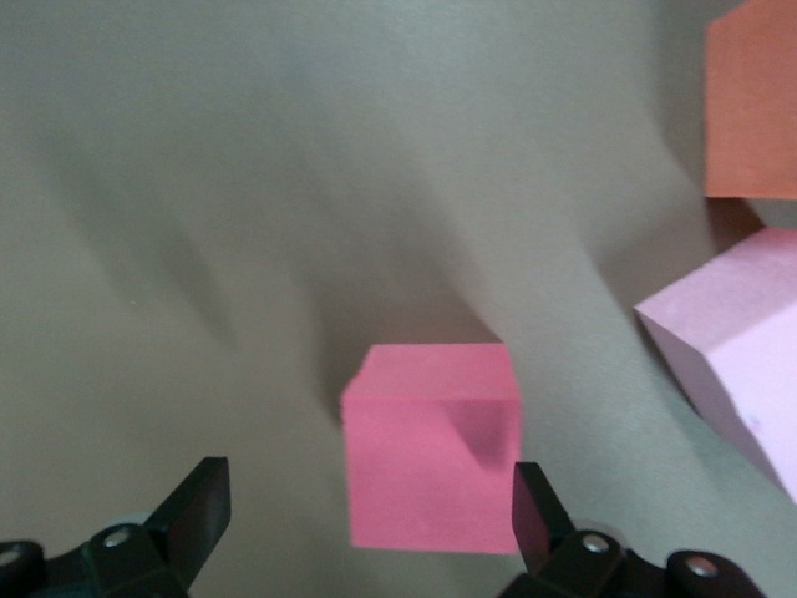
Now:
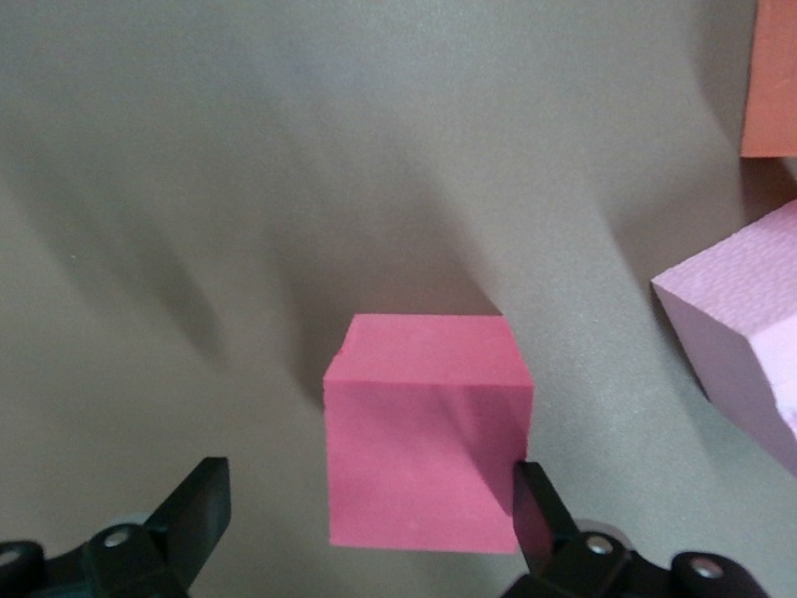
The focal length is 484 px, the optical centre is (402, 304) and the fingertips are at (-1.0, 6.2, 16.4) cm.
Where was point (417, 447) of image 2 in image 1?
[426, 457]
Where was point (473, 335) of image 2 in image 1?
[476, 360]
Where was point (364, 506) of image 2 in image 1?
[379, 510]
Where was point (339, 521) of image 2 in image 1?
[358, 524]
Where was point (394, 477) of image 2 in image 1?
[405, 484]
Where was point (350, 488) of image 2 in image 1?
[367, 494]
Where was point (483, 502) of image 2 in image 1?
[486, 506]
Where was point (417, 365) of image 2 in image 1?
[426, 386]
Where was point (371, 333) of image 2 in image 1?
[386, 359]
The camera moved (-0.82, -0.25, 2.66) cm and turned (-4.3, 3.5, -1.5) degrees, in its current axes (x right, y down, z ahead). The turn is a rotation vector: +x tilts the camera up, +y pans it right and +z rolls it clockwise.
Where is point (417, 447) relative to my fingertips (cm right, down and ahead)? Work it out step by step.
In image 1: (426, 457)
Lens distortion: small
Corrected for the turn = (426, 457) rotated by (4.3, -3.5, 1.5) degrees = (393, 418)
Shift in y = 418 - 447 = -29 px
Pixels from centre = 418 - 304 = 114 px
Depth = (focal length * move down - pixels from centre * move ahead) / shift = (484 * (-0.25) - 114 * 2.66) / (-29) = (-121 - 303.24) / (-29) = -424.24 / (-29) = 14.6 cm
Right of the camera = (x - centre x) * depth / focal length = (417 - 402) * 14.6 / 484 = 0.5 cm
Down from the camera = (y - centre y) * depth / focal length = (447 - 304) * 14.6 / 484 = 4.3 cm
From the fingertips = (right, down, depth) - fingertips = (0.5, 4.3, 14.6) - (-1.0, 6.2, 16.4) = (1.5, -1.9, -1.8) cm
Would the fingertips close on that exact spot? no
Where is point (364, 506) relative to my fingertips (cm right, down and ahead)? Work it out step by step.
In image 1: (379, 510)
Lens distortion: small
Corrected for the turn = (379, 510) rotated by (4.3, -3.5, 1.5) degrees = (346, 468)
Shift in y = 468 - 506 = -38 px
Pixels from centre = 468 - 304 = 164 px
Depth = (focal length * move down - pixels from centre * move ahead) / shift = (484 * (-0.25) - 164 * 2.66) / (-38) = (-121 - 436.24) / (-38) = -557.24 / (-38) = 14.7 cm
Right of the camera = (x - centre x) * depth / focal length = (364 - 402) * 14.7 / 484 = -1.2 cm
Down from the camera = (y - centre y) * depth / focal length = (506 - 304) * 14.7 / 484 = 6.1 cm
From the fingertips = (right, down, depth) - fingertips = (-1.2, 6.1, 14.7) - (-1.0, 6.2, 16.4) = (-0.2, -0.1, -1.7) cm
Would the fingertips close on that exact spot? yes
